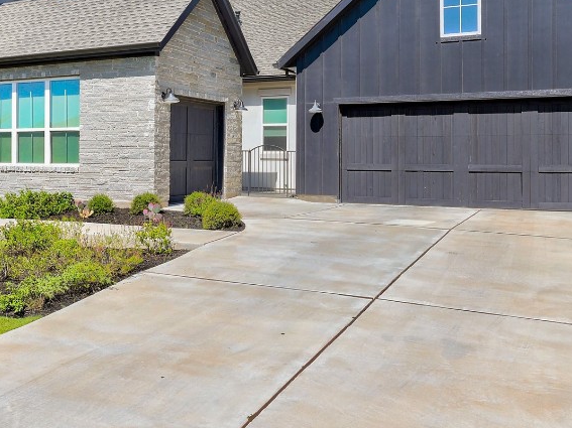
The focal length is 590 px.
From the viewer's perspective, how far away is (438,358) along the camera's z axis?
4706mm

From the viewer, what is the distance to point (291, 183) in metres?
17.9

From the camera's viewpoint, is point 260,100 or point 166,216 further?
point 260,100

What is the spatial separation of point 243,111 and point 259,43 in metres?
2.81

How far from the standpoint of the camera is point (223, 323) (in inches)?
208

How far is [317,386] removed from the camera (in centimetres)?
406

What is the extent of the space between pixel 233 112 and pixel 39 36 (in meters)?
5.52

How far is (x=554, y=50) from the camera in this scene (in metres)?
13.7

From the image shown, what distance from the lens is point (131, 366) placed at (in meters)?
4.28

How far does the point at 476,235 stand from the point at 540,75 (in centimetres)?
555

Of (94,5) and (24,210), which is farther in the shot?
(94,5)

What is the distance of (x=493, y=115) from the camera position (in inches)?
565

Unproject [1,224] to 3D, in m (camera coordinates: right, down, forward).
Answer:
(-5.23, 0.20, 10.33)

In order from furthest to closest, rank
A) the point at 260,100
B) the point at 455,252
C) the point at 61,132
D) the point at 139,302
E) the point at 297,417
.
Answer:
the point at 260,100
the point at 61,132
the point at 455,252
the point at 139,302
the point at 297,417

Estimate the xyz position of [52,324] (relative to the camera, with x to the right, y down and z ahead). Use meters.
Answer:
(-2.09, 0.99, 5.17)

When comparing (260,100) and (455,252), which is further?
(260,100)

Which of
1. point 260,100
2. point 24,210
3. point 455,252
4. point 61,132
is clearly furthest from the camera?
point 260,100

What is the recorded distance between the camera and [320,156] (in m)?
15.5

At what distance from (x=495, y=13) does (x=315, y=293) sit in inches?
407

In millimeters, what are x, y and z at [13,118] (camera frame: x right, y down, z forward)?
(-6558, -2292, 13348)

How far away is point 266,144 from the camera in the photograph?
1798 centimetres

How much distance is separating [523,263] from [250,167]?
436 inches

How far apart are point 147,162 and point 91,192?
158 cm
